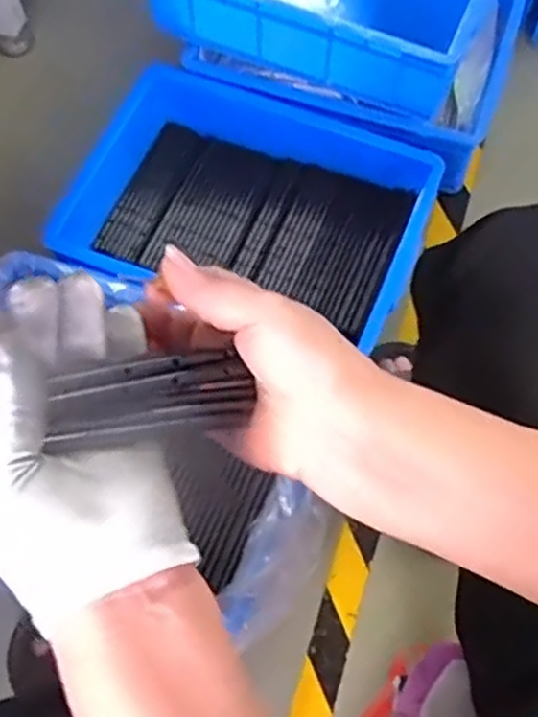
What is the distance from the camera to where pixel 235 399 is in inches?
14.15

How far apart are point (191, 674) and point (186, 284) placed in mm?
172

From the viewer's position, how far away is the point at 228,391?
359 millimetres

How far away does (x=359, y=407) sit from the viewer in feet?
1.06

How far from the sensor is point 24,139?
48.97 inches

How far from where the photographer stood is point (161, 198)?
102.5cm

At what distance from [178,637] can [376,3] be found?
1.10 metres

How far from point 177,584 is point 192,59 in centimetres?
86.7

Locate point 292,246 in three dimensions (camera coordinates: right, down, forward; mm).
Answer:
(30, -140, 953)

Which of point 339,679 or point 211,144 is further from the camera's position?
point 211,144

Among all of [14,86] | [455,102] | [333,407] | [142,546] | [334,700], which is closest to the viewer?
[142,546]

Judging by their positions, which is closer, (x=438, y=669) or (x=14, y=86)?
(x=438, y=669)

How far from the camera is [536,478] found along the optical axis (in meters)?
0.33

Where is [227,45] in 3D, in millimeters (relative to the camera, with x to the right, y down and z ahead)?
(-53, -407, 1003)

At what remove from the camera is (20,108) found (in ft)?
4.03

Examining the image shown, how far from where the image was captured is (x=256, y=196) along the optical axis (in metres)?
1.02

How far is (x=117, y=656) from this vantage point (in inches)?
10.86

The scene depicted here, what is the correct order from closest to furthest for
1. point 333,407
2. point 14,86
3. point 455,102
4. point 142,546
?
point 142,546, point 333,407, point 455,102, point 14,86

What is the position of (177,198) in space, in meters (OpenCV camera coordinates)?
(-0.121, -0.212, 1.019)

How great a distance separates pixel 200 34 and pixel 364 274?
385 mm

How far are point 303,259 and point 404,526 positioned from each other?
639mm

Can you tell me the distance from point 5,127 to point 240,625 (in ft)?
2.95

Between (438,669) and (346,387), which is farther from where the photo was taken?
(438,669)
